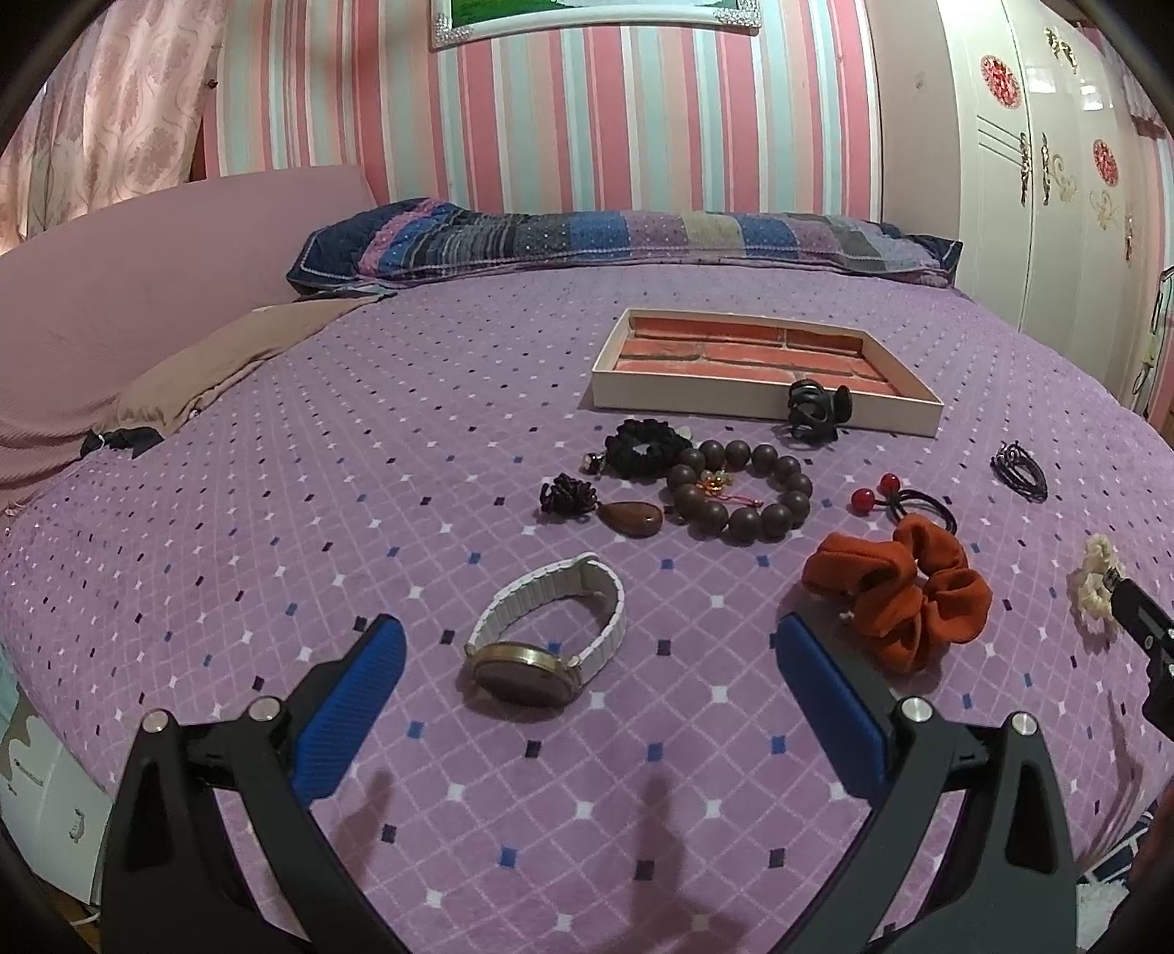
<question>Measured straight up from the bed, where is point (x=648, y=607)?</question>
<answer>It's 0 mm up.</answer>
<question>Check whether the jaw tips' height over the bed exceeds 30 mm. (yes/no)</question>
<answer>Yes.</answer>
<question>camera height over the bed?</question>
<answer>The camera is at 175 mm.</answer>
